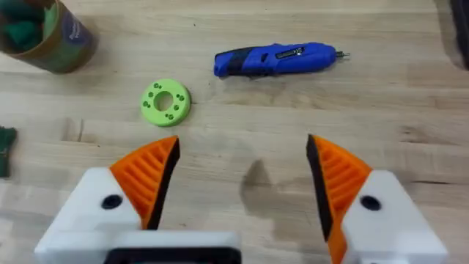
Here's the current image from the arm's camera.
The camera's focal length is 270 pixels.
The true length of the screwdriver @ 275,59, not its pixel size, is 22.3 cm.
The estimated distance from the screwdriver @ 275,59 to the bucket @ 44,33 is 41.8 cm.
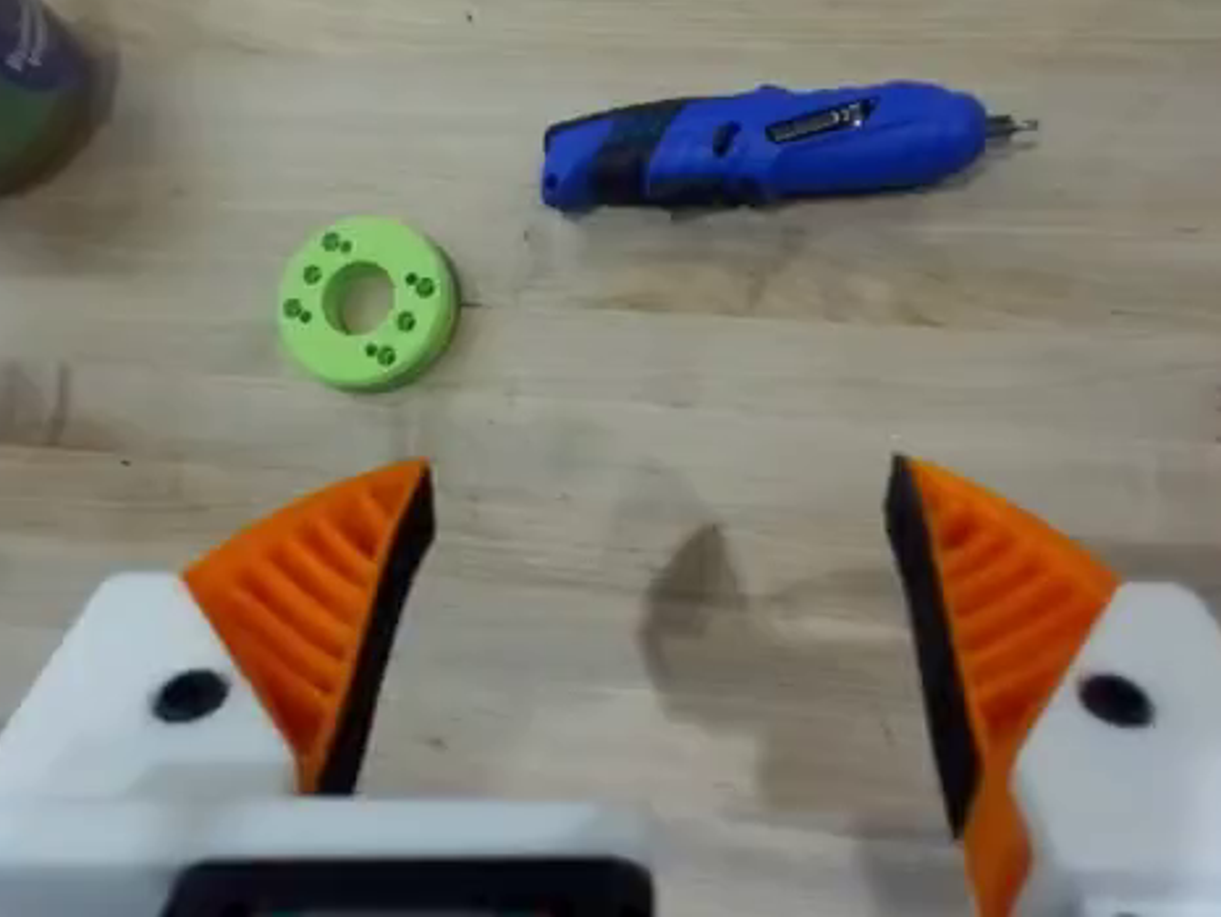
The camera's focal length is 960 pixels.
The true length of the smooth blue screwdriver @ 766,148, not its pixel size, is 23.1 cm.
